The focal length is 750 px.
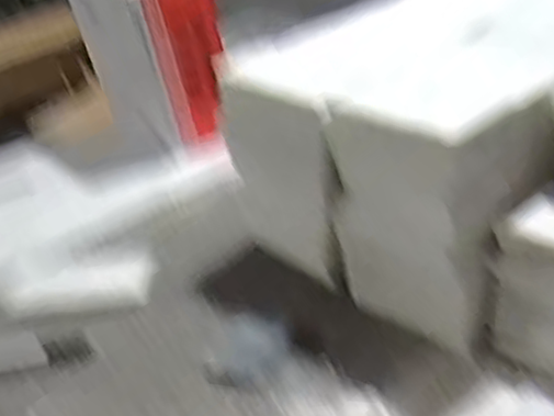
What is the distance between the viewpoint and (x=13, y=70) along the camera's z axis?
8.412ft

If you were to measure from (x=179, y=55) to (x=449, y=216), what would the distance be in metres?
0.59

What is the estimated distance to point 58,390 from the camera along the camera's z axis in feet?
2.46

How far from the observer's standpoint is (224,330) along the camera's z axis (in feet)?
2.52

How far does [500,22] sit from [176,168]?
50.1 centimetres

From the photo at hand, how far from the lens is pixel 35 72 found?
263.9 centimetres

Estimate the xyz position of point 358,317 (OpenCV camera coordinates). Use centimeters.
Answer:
(8.3, 11.2, 75.7)

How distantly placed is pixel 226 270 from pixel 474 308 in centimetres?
30.8

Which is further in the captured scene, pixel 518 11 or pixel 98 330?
pixel 518 11

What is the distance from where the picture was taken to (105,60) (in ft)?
3.86

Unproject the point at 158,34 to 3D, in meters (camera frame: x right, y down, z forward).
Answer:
(-0.152, -0.229, 1.054)

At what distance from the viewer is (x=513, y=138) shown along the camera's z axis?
632mm

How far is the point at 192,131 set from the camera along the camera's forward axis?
1.12m

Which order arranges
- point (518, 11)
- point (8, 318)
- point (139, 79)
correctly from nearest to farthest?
1. point (8, 318)
2. point (518, 11)
3. point (139, 79)

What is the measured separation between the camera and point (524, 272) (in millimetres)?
613

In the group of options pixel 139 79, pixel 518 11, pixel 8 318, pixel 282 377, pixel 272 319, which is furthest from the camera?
pixel 139 79

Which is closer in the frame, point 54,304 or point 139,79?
point 54,304

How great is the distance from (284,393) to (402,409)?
11.0cm

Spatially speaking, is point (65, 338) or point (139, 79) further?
point (139, 79)

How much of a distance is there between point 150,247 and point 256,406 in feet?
0.98

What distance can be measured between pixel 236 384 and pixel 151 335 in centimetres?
12.8

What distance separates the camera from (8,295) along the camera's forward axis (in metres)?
0.89

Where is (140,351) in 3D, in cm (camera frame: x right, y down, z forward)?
(-13.2, 14.4, 77.4)
